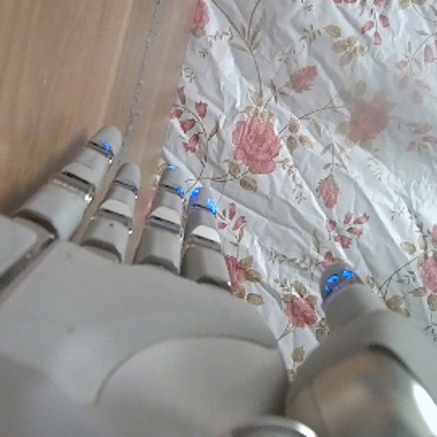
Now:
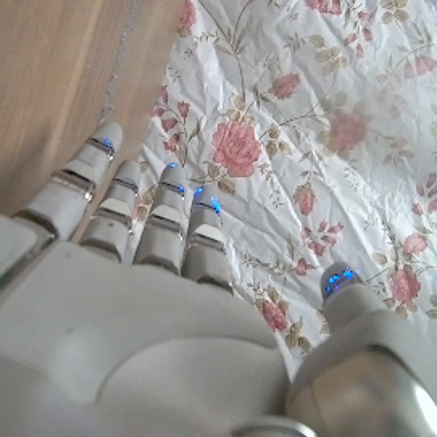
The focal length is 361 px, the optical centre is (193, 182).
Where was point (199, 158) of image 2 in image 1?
[219, 157]
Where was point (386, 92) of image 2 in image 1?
[406, 78]
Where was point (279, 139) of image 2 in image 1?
[299, 133]
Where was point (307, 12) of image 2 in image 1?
[321, 2]
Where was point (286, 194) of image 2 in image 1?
[309, 188]
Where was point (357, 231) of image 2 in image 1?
[383, 221]
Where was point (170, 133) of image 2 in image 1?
[189, 133]
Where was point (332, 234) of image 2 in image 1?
[358, 226]
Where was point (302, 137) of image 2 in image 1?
[322, 130]
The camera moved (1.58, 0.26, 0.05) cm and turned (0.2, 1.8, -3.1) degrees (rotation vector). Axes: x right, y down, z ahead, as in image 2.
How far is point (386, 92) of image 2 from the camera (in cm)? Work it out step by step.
In image 1: (406, 78)
Lens distortion: small, but non-square pixels can throw off triangulation
Depth by eye: about 55.3 cm
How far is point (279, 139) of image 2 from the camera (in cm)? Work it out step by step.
In image 1: (299, 133)
Lens distortion: small
Without the rotation = (299, 133) rotated by (-0.2, -1.8, 3.1) degrees = (289, 140)
Shift in x = 289 - 279 = 10 px
Pixels from centre = 289 - 193 = 96 px
Depth = (focal length * move right - pixels from centre * move ahead) / shift = (361 * 1.58 - 96 * 0.05) / 10 = (570.38 - 4.8) / 10 = 565.58 / 10 = 56.6 cm
